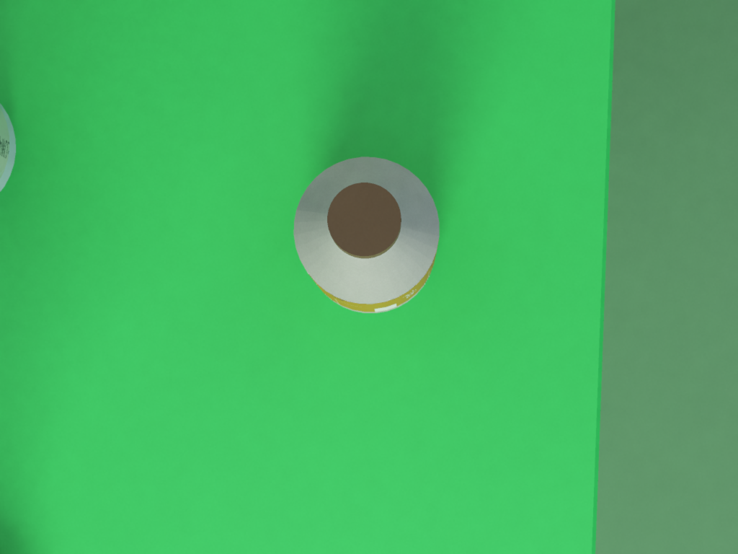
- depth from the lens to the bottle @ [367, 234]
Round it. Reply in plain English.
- From the viewpoint of this photo, the bottle @ [367, 234] is 75 centimeters away.
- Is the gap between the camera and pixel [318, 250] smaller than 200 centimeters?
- yes
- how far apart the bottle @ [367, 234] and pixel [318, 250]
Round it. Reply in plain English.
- The distance of the bottle @ [367, 234] from pixel [318, 250] is about 4 centimeters.
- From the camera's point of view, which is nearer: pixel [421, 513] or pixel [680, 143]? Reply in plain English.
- Between pixel [421, 513] and pixel [680, 143], the lens is nearest to pixel [421, 513].
